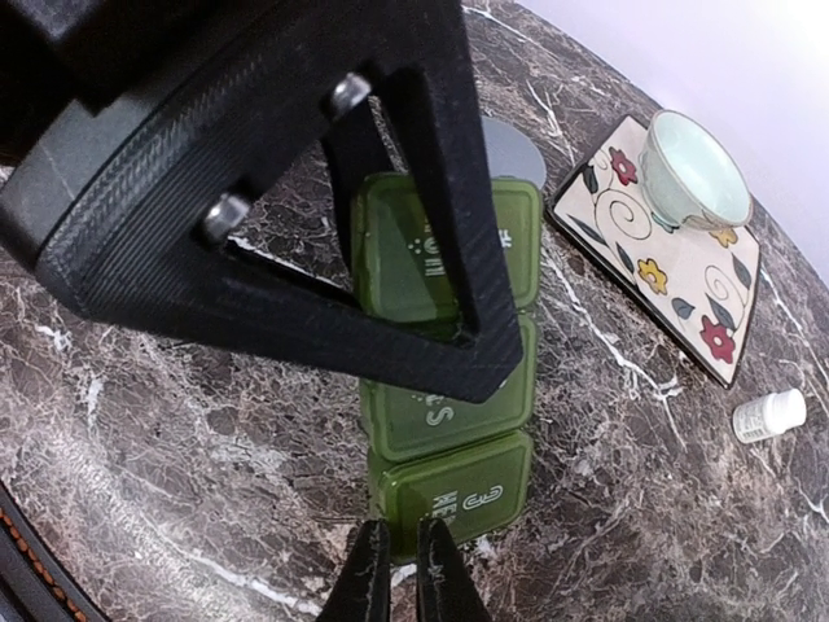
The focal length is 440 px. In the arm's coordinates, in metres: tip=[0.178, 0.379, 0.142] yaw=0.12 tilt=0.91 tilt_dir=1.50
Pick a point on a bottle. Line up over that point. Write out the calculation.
Bottle: at (760, 420)
Spot straight below the gripper: (343, 519)
Error right in the image ≈ 0.305 m
Error up in the image ≈ 0.042 m
Image right, in the arm's axes = (cos(yaw), sin(yaw)) = (cos(0.12), sin(0.12)) = (0.993, 0.120)
Image up, in the arm's axes = (-sin(yaw), cos(yaw)) = (-0.120, 0.993)
Move = error right · image right + error up · image up = 0.305 · (0.993, 0.120) + 0.042 · (-0.120, 0.993) = (0.298, 0.078) m
Target = tip + move = (0.178, 0.379) + (0.298, 0.078) = (0.476, 0.457) m
Distance to move = √(0.298² + 0.078²) = 0.308 m
Lined up already (within 0.02 m)? 0.308 ≥ 0.02, so no
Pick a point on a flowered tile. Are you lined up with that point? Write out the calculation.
Flowered tile: at (692, 277)
Spot straight below the gripper: (343, 519)
Error right in the image ≈ 0.283 m
Error up in the image ≈ 0.171 m
Image right, in the arm's axes = (cos(yaw), sin(yaw)) = (cos(0.12), sin(0.12)) = (0.993, 0.120)
Image up, in the arm's axes = (-sin(yaw), cos(yaw)) = (-0.120, 0.993)
Move = error right · image right + error up · image up = 0.283 · (0.993, 0.120) + 0.171 · (-0.120, 0.993) = (0.260, 0.204) m
Target = tip + move = (0.178, 0.379) + (0.260, 0.204) = (0.438, 0.583) m
Distance to move = √(0.260² + 0.204²) = 0.330 m
Lined up (within 0.02 m)? 0.330 ≥ 0.02, so no
